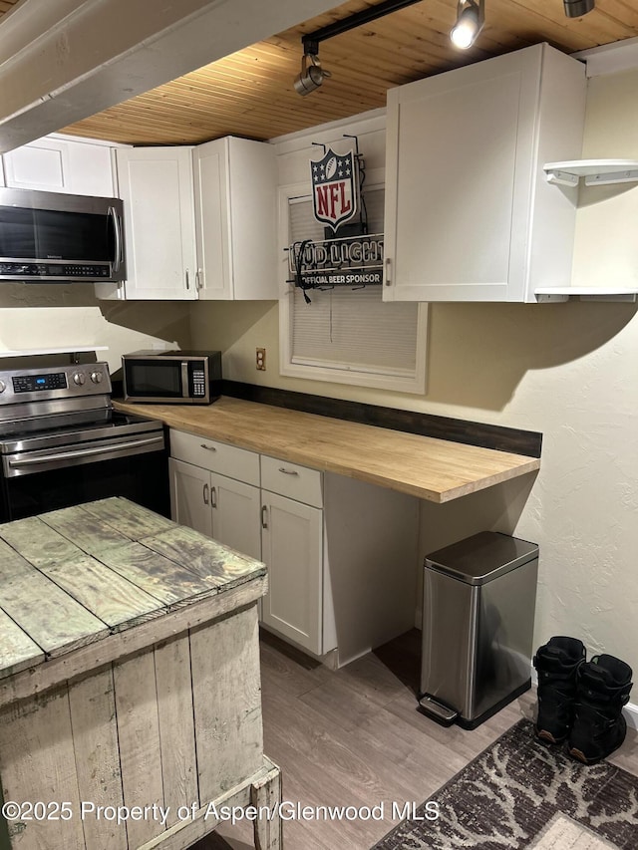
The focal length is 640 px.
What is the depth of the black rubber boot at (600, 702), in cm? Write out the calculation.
Opposite edges: (607, 654), (591, 764)
True size ≈ 36.8 cm
Apparent size = sqrt((607 - 591)^2 + (764 - 654)^2) = 111 px
Distance from the camera = focal length * true size / apparent size = 640 * 36.8 / 111 = 212.2 cm
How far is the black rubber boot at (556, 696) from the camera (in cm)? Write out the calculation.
Opposite edges: (568, 636), (544, 741)
True size ≈ 37.1 cm
Apparent size = sqrt((568 - 544)^2 + (741 - 636)^2) = 108 px
Distance from the camera = focal length * true size / apparent size = 640 * 37.1 / 108 = 219.9 cm
